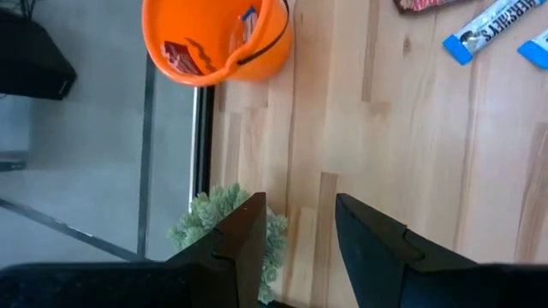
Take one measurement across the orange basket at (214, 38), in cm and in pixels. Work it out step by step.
Real span ≈ 17.8 cm
Edge pixels: (145, 43), (291, 43)
Span in pixels = 291 - 145 = 146 px
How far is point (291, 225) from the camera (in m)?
0.400
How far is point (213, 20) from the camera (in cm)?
39.0
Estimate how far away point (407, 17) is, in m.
0.325
